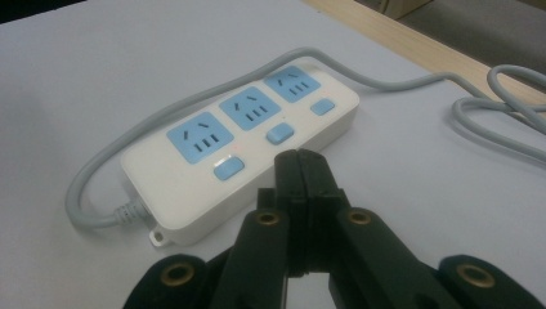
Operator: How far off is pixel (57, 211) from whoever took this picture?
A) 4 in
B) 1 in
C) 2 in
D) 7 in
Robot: D)
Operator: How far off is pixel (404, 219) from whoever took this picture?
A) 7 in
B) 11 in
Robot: A)
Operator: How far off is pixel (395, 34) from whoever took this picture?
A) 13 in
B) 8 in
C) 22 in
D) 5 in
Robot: A)
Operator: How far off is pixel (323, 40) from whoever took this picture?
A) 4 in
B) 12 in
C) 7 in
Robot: B)
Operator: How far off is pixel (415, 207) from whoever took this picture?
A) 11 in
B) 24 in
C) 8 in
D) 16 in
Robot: C)
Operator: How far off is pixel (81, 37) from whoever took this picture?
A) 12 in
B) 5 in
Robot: A)
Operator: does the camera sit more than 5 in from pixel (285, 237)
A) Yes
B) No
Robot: B)
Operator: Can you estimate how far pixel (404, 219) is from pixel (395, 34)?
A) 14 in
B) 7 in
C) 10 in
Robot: C)
